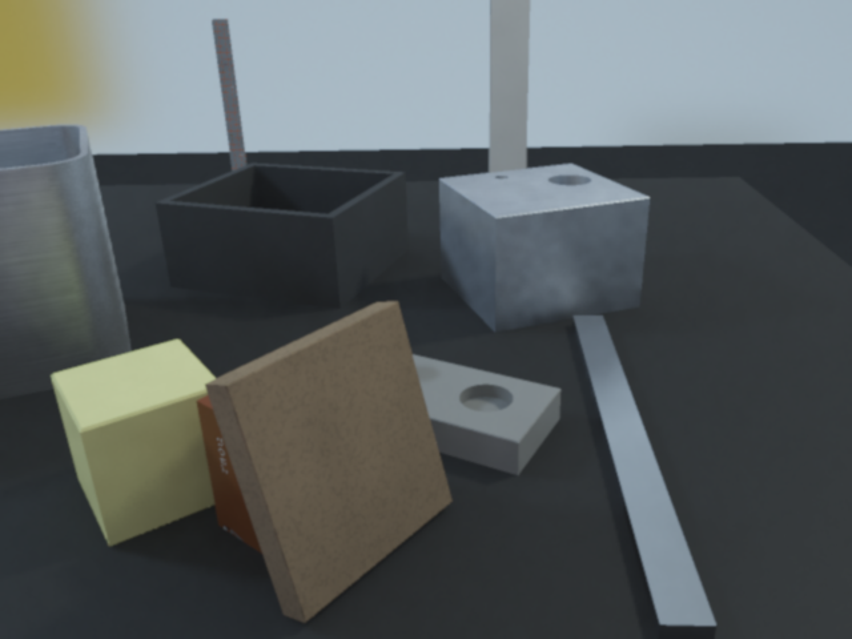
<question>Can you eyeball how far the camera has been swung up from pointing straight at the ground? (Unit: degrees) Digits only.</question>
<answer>65</answer>
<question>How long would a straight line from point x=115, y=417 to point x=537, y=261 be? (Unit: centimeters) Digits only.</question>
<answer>25</answer>
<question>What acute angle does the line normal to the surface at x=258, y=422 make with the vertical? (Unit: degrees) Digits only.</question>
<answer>73</answer>
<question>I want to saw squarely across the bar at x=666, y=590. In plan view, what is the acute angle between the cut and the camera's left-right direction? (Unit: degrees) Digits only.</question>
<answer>4</answer>
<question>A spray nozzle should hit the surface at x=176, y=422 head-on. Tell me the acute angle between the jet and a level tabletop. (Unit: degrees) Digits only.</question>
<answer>0</answer>
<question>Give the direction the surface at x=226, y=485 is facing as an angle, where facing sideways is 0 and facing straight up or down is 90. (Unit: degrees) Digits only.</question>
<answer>0</answer>
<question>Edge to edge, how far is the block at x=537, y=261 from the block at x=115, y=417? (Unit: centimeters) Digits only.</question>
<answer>18</answer>
